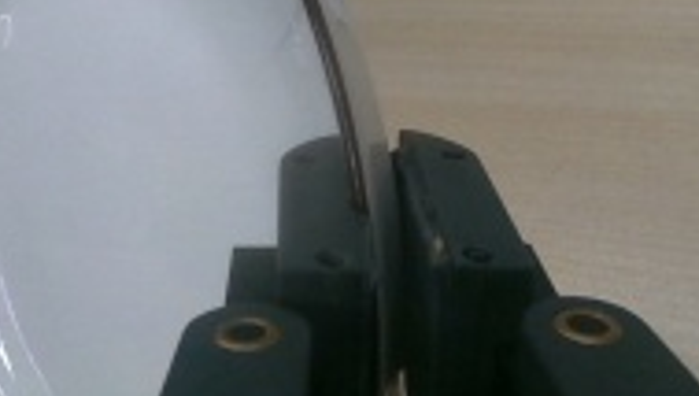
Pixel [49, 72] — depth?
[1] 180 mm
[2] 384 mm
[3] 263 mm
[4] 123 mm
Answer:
[1] 180 mm
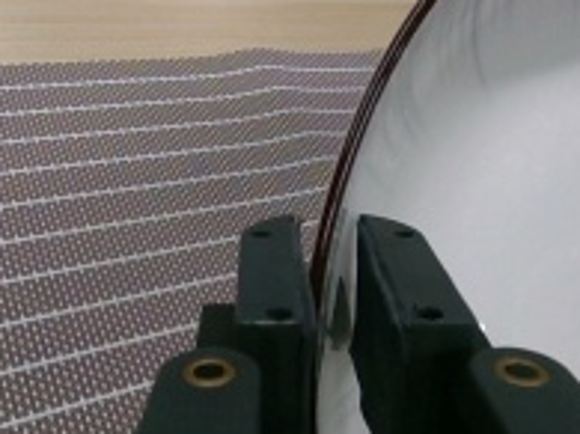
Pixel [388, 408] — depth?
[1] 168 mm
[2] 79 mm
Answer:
[2] 79 mm
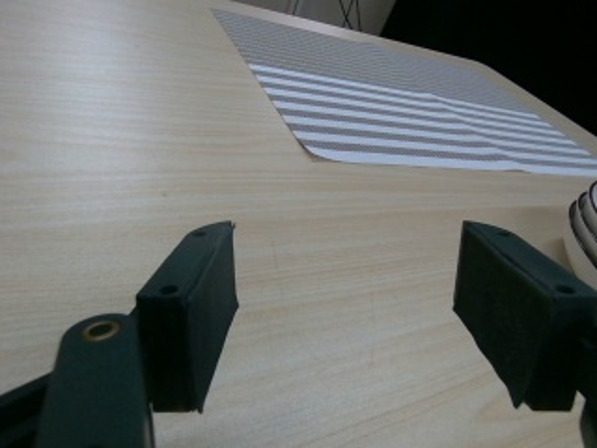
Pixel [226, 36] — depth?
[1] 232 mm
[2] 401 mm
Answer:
[2] 401 mm
